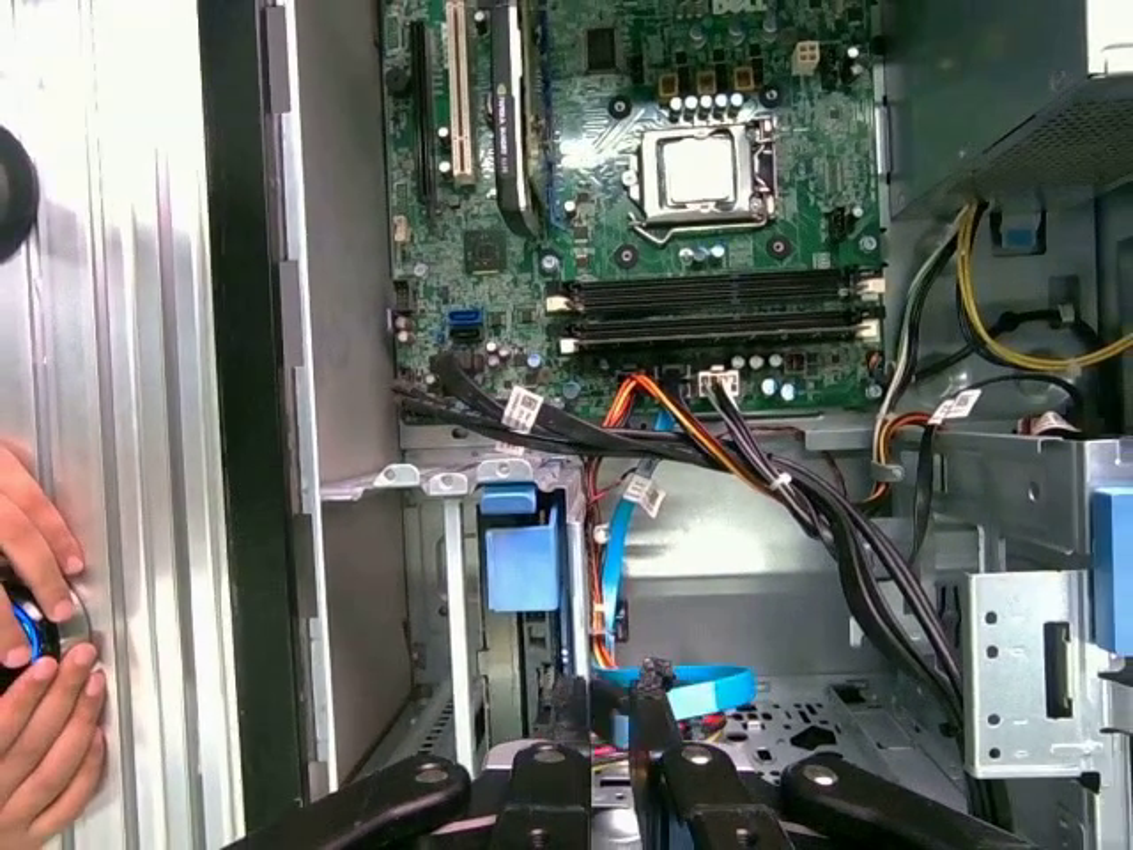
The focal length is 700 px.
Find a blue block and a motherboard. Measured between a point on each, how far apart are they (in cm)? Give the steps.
Blue block: at (521, 556), depth ≈ 21.7 cm
Motherboard: at (634, 181), depth ≈ 34.8 cm
Offset across the image ≈ 17.0 cm
Depth offset = 34.8 − 21.7 = 13.1 cm
Straight-line distance = √(offset across the image² + depth offset²) = √(17.0² + 13.1²) = 21.5 cm
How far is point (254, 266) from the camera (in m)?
0.203
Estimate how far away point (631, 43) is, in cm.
34.9
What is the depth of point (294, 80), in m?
0.208
